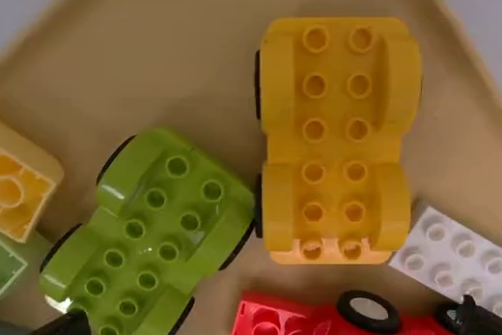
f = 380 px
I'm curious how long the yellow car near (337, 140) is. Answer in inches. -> It measures roughly 3.7 in.
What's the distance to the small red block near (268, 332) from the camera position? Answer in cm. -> Somewhere near 17.7 cm.
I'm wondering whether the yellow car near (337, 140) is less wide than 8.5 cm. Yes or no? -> Yes.
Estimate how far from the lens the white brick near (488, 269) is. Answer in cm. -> The camera is 16.8 cm from the white brick near (488, 269).
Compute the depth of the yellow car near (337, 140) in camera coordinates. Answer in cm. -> Roughly 14.2 cm.
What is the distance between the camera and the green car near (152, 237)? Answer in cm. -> Approximately 15.3 cm.
